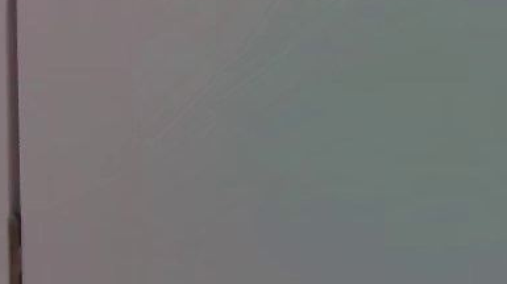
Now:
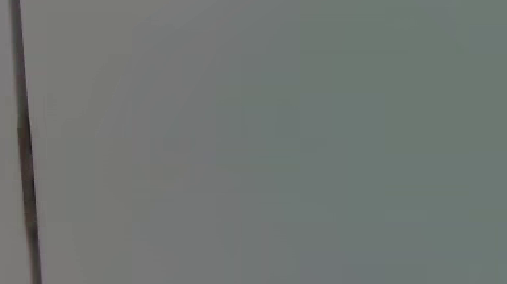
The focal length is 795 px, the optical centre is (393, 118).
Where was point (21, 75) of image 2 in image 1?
[15, 170]
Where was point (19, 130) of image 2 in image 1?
[9, 225]
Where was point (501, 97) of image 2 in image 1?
[496, 203]
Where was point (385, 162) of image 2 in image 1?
[378, 266]
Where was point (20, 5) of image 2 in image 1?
[19, 101]
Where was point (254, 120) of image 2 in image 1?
[248, 220]
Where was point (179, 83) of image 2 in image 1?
[174, 181]
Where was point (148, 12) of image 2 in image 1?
[146, 110]
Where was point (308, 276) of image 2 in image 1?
out of view
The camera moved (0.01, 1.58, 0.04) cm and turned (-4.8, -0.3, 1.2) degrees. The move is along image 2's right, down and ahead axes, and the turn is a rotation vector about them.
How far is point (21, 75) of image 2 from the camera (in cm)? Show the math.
In image 1: (15, 170)
Lens distortion: too large to triangulate
Estimated depth ≈ 35.2 cm
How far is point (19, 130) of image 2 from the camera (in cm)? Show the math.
In image 1: (9, 225)
Lens distortion: too large to triangulate
Estimated depth ≈ 35.6 cm
